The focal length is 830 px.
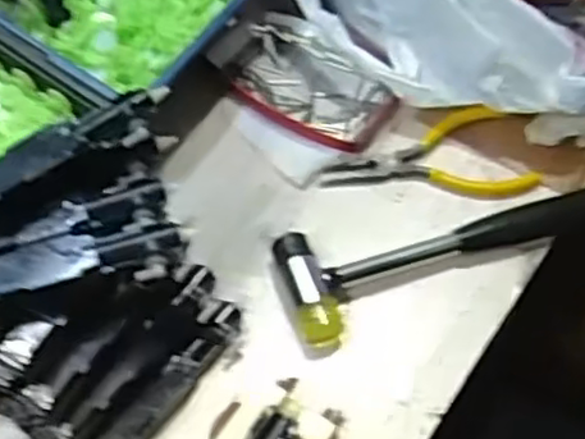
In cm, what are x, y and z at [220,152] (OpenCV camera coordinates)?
(-4.6, -4.2, 52.4)

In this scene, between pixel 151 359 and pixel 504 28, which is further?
pixel 504 28

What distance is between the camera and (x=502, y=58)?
49.0 centimetres

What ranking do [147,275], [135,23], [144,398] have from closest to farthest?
[147,275], [144,398], [135,23]

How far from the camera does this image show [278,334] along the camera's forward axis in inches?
18.20

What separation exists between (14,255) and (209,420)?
13.8 centimetres

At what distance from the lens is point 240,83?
548 millimetres

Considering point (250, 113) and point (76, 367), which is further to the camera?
point (250, 113)

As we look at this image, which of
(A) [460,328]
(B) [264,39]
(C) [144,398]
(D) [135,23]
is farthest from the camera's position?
(B) [264,39]

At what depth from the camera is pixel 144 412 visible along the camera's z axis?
0.42 metres

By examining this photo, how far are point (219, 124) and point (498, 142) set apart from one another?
0.574 ft

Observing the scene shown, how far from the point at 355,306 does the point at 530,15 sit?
19.3 cm

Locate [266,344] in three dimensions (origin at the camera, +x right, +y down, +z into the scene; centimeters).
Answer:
(-1.4, 6.9, 45.9)

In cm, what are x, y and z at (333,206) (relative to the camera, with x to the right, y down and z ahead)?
(2.4, -0.8, 50.3)

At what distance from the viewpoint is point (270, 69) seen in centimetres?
55.7

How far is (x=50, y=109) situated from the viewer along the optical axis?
1.555 feet

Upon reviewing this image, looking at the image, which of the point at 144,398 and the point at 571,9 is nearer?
the point at 144,398

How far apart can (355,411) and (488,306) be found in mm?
98

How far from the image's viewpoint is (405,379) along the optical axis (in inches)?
17.90

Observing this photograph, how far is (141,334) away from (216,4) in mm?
228

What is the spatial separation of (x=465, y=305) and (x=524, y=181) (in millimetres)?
92

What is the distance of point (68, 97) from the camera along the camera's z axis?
47.2 cm

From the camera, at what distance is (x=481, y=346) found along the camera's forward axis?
1.524ft
